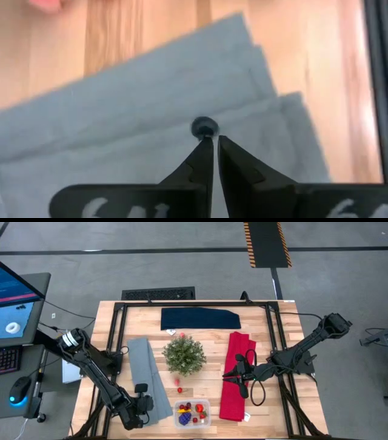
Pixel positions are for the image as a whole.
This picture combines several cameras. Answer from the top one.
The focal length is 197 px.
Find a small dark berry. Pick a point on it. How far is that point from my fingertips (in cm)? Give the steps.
Where the fingertips would meet: pixel (214, 145), depth ≈ 11.0 cm
Small dark berry: pixel (203, 126), depth ≈ 14.3 cm
Forward = object depth - fingertip depth = 14.3 - 11.0 = 3.3 cm
Right of the fingertips ≈ -0.4 cm
Down from the fingertips ≈ -0.8 cm
Straight-line distance = sqrt(forward^2 + right^2 + down^2) = sqrt(3.3^2 + (-0.4)^2 + (-0.8)^2) = 3.4 cm
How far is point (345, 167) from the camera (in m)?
0.152
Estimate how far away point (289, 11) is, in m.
0.165
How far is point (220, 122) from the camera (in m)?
0.144
